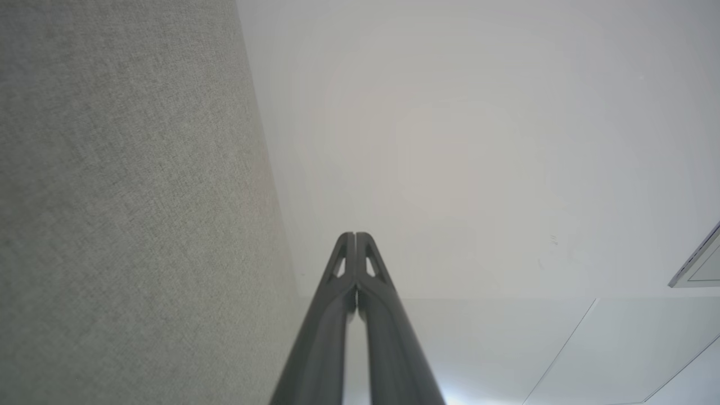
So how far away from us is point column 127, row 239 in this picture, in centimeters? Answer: The camera is 14.5cm from point column 127, row 239.
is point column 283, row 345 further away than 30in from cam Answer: Nope
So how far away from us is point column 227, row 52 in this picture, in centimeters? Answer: Close to 26.7cm.
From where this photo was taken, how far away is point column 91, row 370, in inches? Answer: Looks like 4.9in.
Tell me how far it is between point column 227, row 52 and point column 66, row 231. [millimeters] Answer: Roughly 219mm in a straight line.
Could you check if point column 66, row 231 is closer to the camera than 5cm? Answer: Nope
